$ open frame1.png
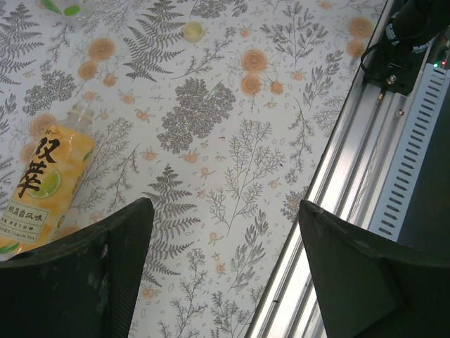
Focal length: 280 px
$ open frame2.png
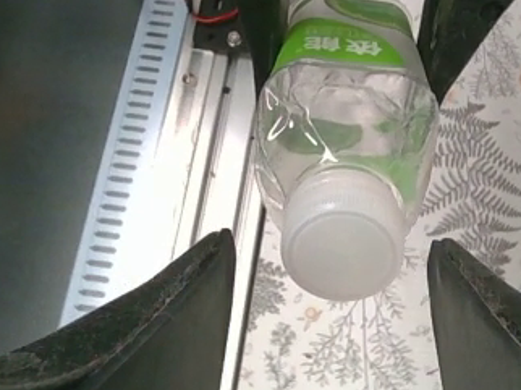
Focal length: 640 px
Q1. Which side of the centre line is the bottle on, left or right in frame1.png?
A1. Left.

